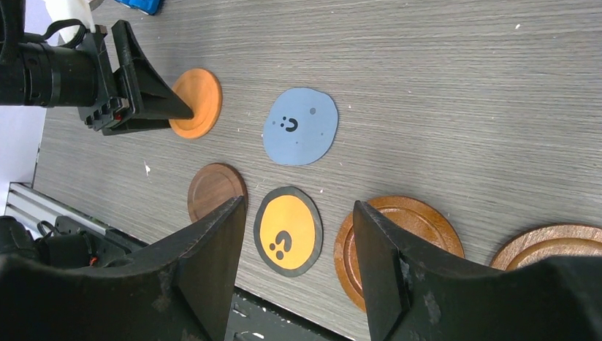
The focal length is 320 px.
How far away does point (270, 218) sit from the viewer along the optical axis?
337mm

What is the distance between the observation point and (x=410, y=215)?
263 mm

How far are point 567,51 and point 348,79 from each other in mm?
168

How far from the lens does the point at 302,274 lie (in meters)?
0.318

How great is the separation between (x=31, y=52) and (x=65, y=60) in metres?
0.024

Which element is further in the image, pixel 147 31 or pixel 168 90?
pixel 147 31

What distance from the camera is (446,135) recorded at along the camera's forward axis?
0.262m

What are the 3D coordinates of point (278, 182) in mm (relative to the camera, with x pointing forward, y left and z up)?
(338, 24, -12)

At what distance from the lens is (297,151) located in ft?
1.073

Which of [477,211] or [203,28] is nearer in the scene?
[477,211]

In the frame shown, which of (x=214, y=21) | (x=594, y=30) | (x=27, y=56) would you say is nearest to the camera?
(x=594, y=30)

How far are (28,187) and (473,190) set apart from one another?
2.603ft

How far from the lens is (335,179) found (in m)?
0.307

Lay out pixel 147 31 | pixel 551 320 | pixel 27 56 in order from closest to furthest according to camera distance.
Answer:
pixel 551 320, pixel 27 56, pixel 147 31

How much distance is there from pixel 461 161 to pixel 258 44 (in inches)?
9.85

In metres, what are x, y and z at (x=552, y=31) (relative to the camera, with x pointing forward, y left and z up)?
(0.232, -0.187, 0.103)

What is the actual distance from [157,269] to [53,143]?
26.08 inches

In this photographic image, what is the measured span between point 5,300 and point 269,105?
12.85 inches

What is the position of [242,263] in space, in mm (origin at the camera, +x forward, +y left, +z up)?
(354, 65, -104)

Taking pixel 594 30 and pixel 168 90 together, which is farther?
pixel 168 90

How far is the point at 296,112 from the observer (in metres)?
0.331

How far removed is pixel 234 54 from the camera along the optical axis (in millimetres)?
379

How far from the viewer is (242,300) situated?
0.350m
